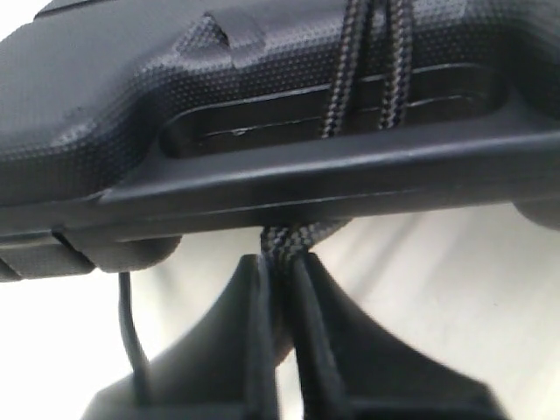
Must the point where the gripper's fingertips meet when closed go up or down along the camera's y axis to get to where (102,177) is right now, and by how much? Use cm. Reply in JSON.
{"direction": "up", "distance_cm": 3.5}

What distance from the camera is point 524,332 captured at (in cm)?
20.0

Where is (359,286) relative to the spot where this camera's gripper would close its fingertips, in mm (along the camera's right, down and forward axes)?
(40, 18, 105)

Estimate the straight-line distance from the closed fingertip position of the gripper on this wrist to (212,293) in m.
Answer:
0.14

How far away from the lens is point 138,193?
0.10 m

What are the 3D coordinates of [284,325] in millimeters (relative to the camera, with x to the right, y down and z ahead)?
(2, 32, 103)

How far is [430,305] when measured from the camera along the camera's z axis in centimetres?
21.3

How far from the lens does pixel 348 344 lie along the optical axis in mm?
70

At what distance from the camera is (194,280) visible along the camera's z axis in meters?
0.25

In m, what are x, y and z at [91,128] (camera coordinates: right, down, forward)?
(-0.042, -0.014, 0.098)

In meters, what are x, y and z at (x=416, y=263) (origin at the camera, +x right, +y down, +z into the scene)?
(0.070, 0.037, 0.221)

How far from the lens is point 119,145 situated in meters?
0.10

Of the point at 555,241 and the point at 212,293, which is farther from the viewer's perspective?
the point at 212,293

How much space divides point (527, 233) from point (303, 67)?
0.546 ft

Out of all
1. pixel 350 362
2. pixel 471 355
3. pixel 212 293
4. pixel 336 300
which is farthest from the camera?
pixel 212 293

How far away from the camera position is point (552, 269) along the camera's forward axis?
205 mm

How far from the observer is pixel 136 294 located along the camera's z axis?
260 millimetres

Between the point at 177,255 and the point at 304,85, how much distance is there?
0.594 feet

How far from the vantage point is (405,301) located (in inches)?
8.54

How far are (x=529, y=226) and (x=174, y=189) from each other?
0.19 metres

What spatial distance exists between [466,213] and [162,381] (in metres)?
0.20

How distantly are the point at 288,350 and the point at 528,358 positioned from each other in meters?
0.15

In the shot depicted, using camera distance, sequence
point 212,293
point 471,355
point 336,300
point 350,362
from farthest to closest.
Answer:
1. point 212,293
2. point 471,355
3. point 336,300
4. point 350,362

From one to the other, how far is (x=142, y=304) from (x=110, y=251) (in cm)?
15.1

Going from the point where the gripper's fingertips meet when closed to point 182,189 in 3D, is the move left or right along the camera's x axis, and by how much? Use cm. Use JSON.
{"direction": "left", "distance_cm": 2.4}

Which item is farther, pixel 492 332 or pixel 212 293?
pixel 212 293

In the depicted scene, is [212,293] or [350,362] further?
[212,293]
